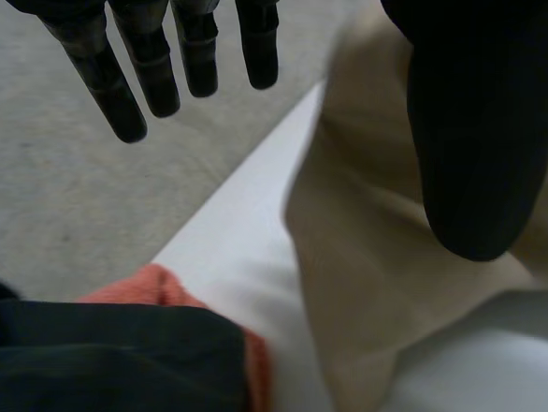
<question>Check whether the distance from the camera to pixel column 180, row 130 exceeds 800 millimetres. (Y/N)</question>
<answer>N</answer>
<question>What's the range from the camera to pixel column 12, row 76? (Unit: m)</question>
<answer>roughly 0.424 metres</answer>
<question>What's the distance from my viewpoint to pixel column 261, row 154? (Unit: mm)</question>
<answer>roughly 550 millimetres</answer>
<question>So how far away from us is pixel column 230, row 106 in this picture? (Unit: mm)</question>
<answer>roughly 579 millimetres</answer>
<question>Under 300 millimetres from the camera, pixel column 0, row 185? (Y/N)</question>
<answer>N</answer>
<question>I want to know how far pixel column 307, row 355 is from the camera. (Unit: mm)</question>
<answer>roughly 186 millimetres</answer>
